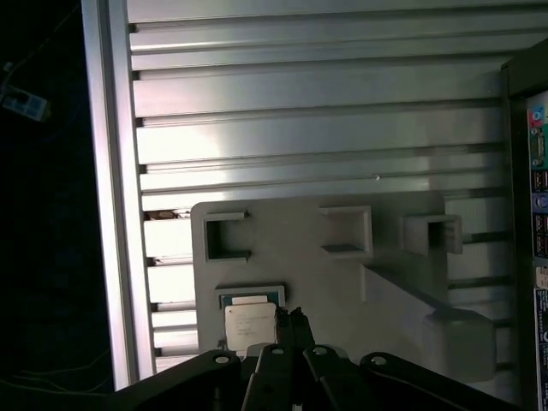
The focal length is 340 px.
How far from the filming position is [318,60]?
0.288 metres

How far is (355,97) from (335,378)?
249mm

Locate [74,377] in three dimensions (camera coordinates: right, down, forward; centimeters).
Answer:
(-67.0, 56.1, 113.9)

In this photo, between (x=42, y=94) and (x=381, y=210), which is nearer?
(x=381, y=210)

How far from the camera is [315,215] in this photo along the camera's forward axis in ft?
0.942

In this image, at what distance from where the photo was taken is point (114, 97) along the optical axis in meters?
0.288

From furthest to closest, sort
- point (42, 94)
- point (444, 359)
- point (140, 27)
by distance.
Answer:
point (42, 94) → point (140, 27) → point (444, 359)

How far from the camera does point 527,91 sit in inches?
10.39

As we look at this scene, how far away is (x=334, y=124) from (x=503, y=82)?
0.148 m

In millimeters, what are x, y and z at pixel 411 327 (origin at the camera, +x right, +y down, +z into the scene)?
(79, 66, 191)

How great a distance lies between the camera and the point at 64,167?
43.19 inches

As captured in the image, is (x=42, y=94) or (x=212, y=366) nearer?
(x=212, y=366)

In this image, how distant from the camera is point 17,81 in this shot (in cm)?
108.8

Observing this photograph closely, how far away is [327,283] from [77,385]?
122.9cm

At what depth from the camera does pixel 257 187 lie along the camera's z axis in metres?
0.291

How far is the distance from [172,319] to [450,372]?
221 mm

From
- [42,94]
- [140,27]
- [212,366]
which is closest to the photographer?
[212,366]

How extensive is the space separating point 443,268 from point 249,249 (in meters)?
0.170

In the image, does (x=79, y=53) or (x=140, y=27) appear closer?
(x=140, y=27)

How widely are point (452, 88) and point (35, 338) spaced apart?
1.374 meters

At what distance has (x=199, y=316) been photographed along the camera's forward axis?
0.288m

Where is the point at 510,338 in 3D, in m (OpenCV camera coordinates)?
(0.213, 0.113, 0.300)

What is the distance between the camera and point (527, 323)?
285mm
